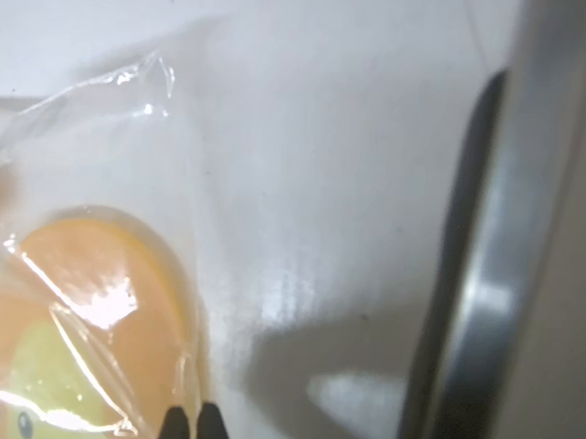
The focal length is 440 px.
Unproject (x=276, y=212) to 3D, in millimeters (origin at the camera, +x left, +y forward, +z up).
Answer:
(5, 99, 2)

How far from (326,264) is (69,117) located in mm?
80

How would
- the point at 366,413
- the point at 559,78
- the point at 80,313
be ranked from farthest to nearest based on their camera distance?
the point at 80,313
the point at 366,413
the point at 559,78

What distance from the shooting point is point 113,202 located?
0.372ft

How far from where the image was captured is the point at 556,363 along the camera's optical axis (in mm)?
87

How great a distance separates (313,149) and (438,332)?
3.9 cm

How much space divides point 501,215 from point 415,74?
27 millimetres

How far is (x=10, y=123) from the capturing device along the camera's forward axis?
122 millimetres

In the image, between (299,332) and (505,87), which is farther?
(299,332)

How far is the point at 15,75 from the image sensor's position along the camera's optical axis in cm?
11.9

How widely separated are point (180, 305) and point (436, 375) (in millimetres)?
58

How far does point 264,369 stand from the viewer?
10.7 cm

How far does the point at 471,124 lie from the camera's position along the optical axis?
0.276 ft

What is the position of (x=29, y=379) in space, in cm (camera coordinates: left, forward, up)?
(8.4, 12.9, -4.9)

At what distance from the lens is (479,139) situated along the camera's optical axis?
8.4cm

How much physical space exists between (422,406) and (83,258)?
0.090 m

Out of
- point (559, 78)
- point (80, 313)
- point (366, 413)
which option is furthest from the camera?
point (80, 313)

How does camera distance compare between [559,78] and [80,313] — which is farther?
[80,313]

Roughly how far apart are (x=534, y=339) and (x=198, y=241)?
67 millimetres

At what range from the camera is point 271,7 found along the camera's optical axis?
0.297ft

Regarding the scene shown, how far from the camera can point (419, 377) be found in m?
0.095

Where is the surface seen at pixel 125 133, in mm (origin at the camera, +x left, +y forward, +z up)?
(44, 108, 21)

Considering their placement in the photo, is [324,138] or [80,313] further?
[80,313]
